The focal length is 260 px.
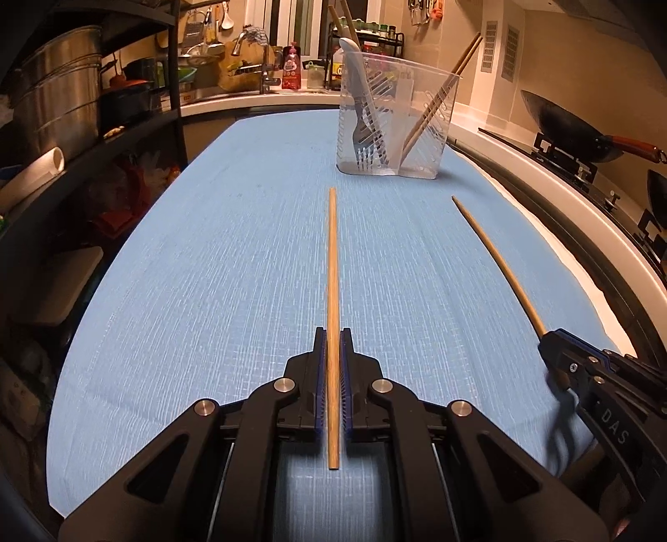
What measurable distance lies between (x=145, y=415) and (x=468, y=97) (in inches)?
54.87

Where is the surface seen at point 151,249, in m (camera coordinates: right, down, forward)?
(-0.152, -0.018, 0.175)

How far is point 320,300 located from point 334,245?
0.05 metres

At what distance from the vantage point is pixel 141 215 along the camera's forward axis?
1.952 feet

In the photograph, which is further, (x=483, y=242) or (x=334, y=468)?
(x=483, y=242)

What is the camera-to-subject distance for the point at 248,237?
19.3 cm

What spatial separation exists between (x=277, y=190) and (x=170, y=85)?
0.81 m

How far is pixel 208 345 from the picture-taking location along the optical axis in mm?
122

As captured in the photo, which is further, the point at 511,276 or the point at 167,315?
the point at 511,276

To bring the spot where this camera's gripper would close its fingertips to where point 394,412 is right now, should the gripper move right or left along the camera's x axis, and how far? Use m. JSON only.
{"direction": "right", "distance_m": 0.018}

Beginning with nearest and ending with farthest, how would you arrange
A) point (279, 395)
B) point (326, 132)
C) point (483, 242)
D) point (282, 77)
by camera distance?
point (279, 395)
point (483, 242)
point (326, 132)
point (282, 77)

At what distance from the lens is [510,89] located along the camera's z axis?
0.72 m

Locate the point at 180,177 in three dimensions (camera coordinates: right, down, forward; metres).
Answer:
(-0.208, -0.127, 0.285)

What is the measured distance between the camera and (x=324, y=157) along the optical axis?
34.1 centimetres

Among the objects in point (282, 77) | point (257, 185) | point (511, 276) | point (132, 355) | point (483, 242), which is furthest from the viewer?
point (282, 77)

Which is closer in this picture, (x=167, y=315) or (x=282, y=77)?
(x=167, y=315)

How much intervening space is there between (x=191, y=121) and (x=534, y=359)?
106.9 centimetres

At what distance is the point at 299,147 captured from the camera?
372 mm

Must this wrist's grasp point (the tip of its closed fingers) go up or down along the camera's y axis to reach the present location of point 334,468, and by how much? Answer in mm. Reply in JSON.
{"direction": "down", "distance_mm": 46}

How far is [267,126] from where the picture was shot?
1.646 ft

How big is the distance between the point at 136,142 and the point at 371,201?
62.1cm

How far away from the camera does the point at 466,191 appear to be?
0.992 ft

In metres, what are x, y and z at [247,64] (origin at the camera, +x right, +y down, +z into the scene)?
(-0.409, -0.973, 0.866)

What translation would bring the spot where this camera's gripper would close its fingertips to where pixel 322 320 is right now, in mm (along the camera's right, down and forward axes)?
(-6, -8, 10)

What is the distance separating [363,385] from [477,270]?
5.90 inches

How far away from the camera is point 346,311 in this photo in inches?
5.76

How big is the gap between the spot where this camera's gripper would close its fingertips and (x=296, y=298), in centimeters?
3.6
